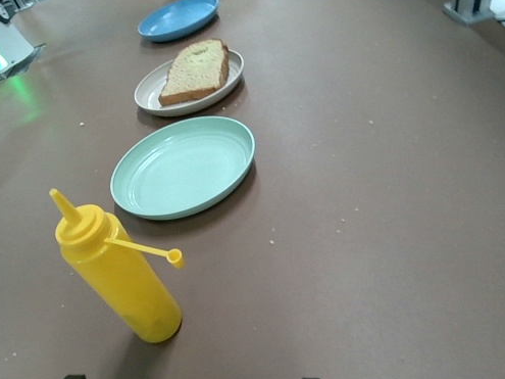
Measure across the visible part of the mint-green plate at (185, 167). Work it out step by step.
True span ≈ 19.5 cm
Edge pixels: (116, 202), (251, 134)
Span in the image = sqrt((251 - 116)^2 + (202 - 134)^2) = 151 px
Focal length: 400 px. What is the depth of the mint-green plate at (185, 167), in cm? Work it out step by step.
Depth = focal length * true span / span in the image = 400 * 19.5 / 151 = 51.7 cm
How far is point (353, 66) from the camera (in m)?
0.606
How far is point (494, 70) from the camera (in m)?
0.507
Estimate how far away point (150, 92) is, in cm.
71.2
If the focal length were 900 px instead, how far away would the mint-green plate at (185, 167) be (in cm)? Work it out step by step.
Depth = focal length * true span / span in the image = 900 * 19.5 / 151 = 116.2 cm
